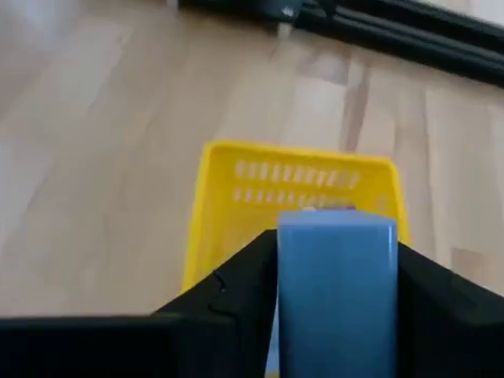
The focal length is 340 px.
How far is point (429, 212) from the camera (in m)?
0.257
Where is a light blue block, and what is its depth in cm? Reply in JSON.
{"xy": [336, 243], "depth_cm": 7.7}
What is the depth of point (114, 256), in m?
0.201
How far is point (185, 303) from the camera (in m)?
0.061
